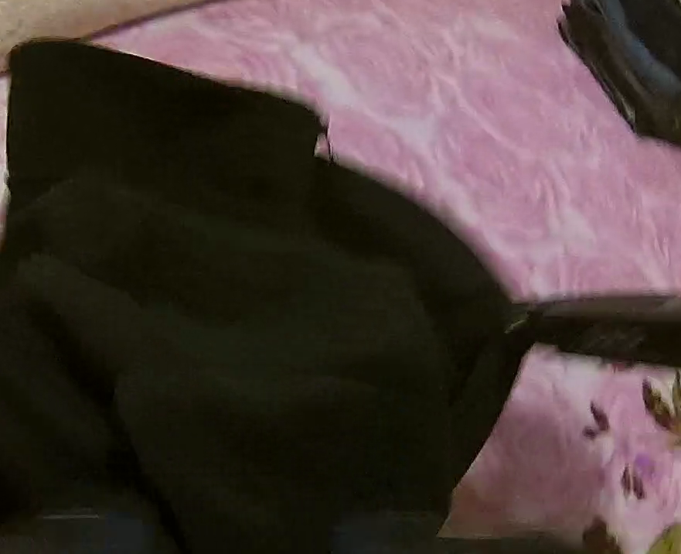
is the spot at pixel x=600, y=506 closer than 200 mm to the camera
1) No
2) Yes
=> 1) No
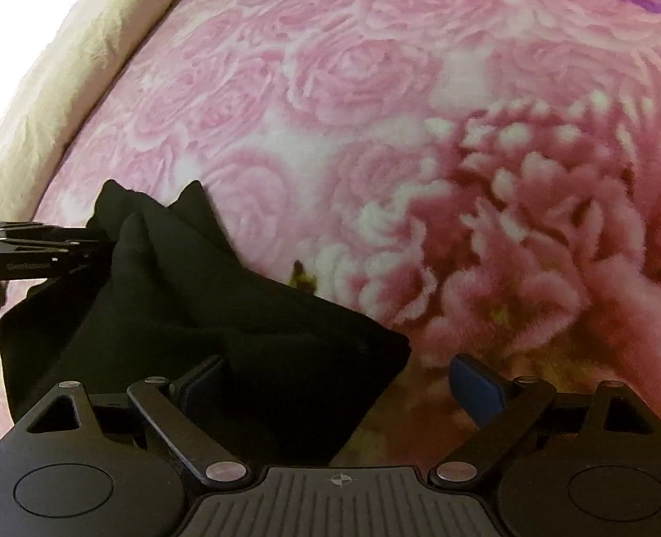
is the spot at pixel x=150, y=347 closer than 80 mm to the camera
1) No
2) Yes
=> 1) No
